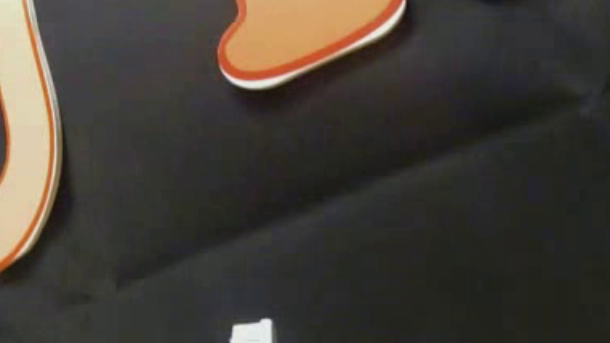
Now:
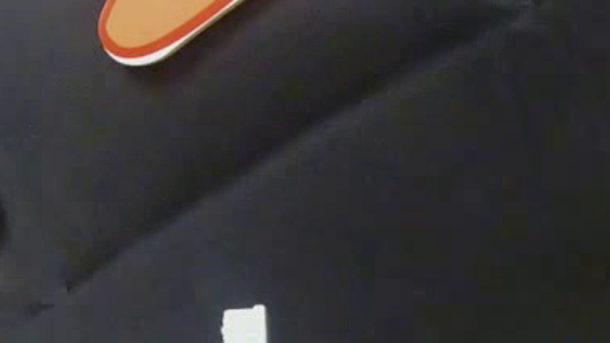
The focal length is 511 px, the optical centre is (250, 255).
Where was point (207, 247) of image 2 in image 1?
[267, 268]
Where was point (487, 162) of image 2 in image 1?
[537, 226]
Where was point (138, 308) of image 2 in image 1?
[181, 315]
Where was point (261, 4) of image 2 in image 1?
[370, 55]
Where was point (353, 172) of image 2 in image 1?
[418, 217]
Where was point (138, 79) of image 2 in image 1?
[243, 101]
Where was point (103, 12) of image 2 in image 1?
[225, 33]
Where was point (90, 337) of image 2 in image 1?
[122, 336]
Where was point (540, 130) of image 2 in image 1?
[587, 204]
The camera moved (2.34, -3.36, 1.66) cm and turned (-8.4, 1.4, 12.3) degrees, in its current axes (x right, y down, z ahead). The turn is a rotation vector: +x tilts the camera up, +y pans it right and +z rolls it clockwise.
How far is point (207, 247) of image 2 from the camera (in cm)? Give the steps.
Same point in image 1: (267, 268)
Lens distortion: small
With the camera's turn undone = (267, 268) rotated by (8.4, -1.4, -12.3) degrees = (249, 191)
Disparity in y = 191 − 247 = -56 px
Pixels from centre = 191 − 255 = -64 px
Depth = (focal length × move down − pixels from centre × move ahead) / disparity = (511 × (-3.36) − (-64) × 1.66) / (-56) = (-1716.96 − (-106.24)) / (-56) = -1610.72 / (-56) = 28.8 cm
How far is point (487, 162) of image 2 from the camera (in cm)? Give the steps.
Same point in image 1: (537, 226)
Lens distortion: too large to triangulate
Depth by eye ≈ 22.0 cm
